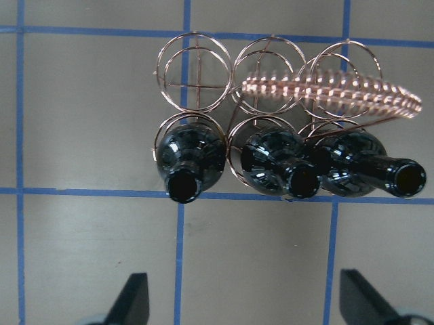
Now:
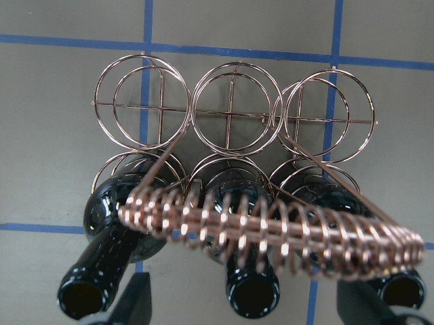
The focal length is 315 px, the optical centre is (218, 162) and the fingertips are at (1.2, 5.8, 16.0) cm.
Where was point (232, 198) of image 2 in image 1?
[272, 139]
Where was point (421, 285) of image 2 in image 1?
[422, 170]
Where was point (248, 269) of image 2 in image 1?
[297, 163]
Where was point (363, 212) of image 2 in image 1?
[378, 150]
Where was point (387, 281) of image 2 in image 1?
[397, 170]
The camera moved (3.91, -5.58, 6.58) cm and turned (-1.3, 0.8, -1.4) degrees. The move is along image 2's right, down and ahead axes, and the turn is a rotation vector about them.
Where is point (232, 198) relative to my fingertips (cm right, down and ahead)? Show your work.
Same point in image 1: (272, 139)
Lens distortion: small
Without the rotation = (272, 139) rotated by (1.3, -0.8, 1.4) degrees = (268, 133)
Parallax in y = 133 − 198 = -65 px
Pixels from centre = 133 − 162 = -29 px
Depth = (focal length × move down − pixels from centre × move ahead) / parallax = (315 × (-5.58) − (-29) × 6.58) / (-65) = (-1757.7 − (-190.82)) / (-65) = -1566.88 / (-65) = 24.1 cm
Right of the camera = (x − centre x) × depth / focal length = (232 − 218) × 24.1 / 315 = 1.1 cm
Down from the camera = (y − centre y) × depth / focal length = (198 − 162) × 24.1 / 315 = 2.8 cm
From the fingertips = (right, down, depth) − fingertips = (1.1, 2.8, 24.1) − (1.2, 5.8, 16.0) = (-0.1, -3.0, 8.1) cm
Between the fingers? no
